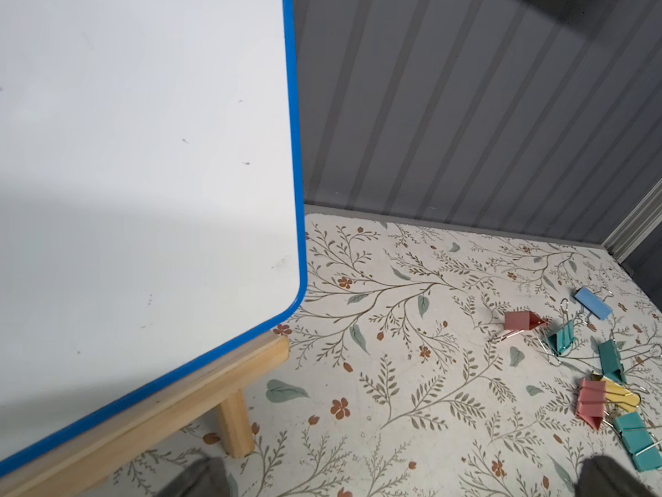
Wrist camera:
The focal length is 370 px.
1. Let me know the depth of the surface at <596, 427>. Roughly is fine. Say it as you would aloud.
thirteen inches
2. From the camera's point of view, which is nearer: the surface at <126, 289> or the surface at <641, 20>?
the surface at <126, 289>
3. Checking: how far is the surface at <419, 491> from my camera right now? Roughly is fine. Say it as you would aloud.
ten inches
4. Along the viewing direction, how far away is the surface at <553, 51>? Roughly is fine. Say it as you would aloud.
seventeen inches
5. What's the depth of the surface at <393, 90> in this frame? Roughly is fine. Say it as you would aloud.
seventeen inches
